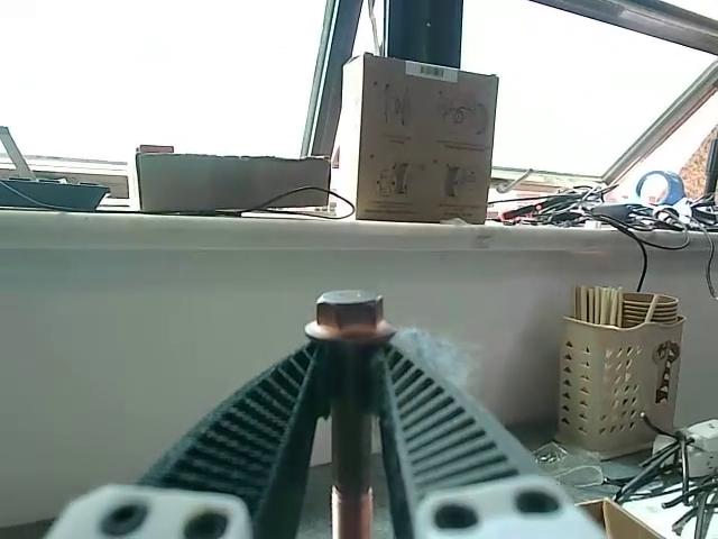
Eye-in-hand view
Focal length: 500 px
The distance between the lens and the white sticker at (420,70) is 60 centimetres.
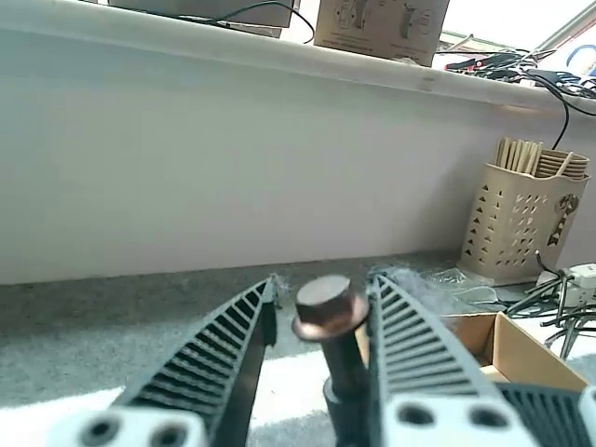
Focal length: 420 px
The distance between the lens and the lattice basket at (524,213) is 56 centimetres.
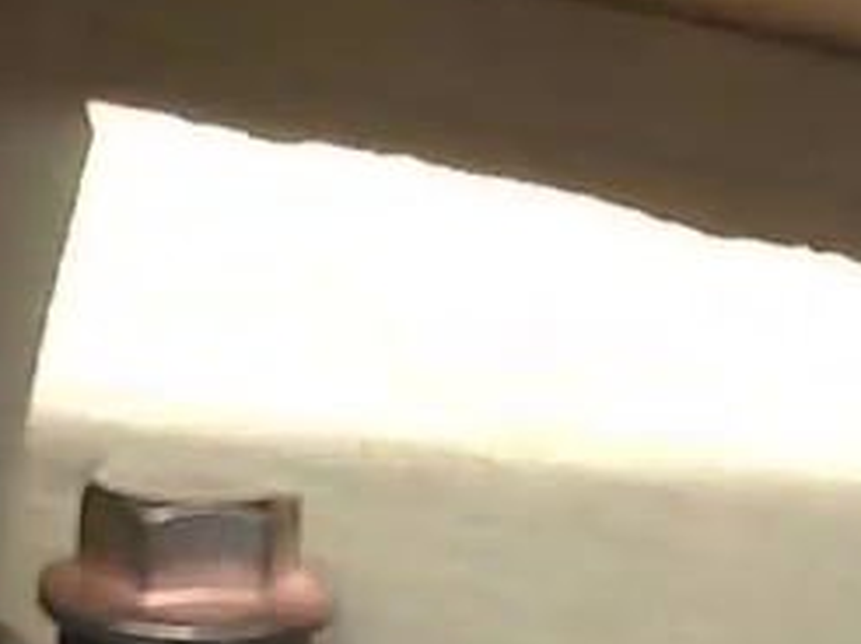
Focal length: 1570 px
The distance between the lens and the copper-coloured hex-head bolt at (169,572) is 11 centimetres.
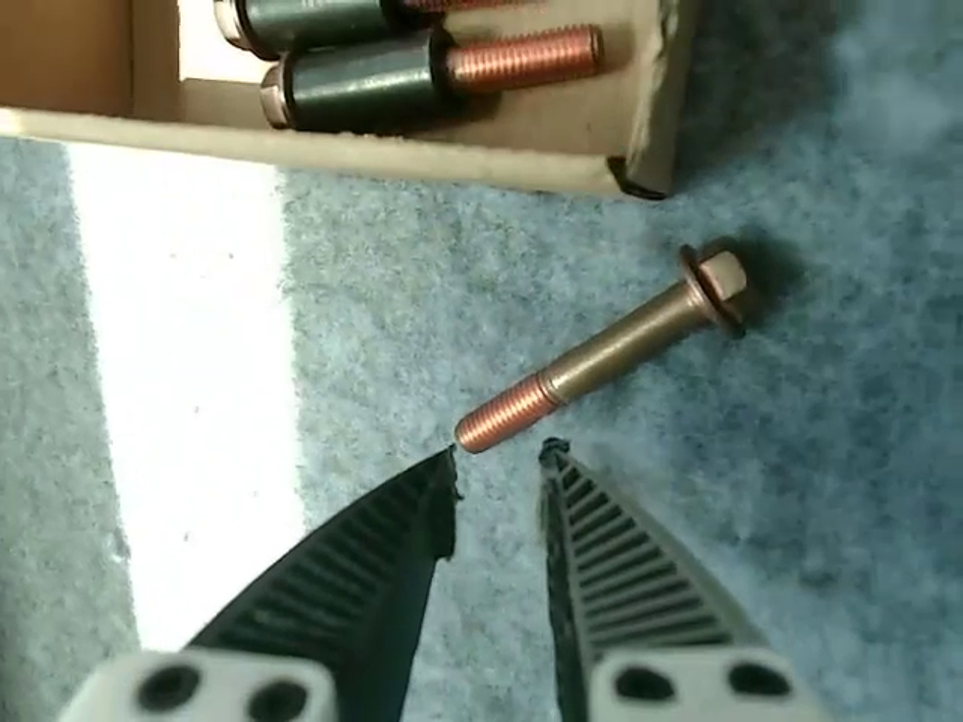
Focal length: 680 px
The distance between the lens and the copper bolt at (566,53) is 13 centimetres.
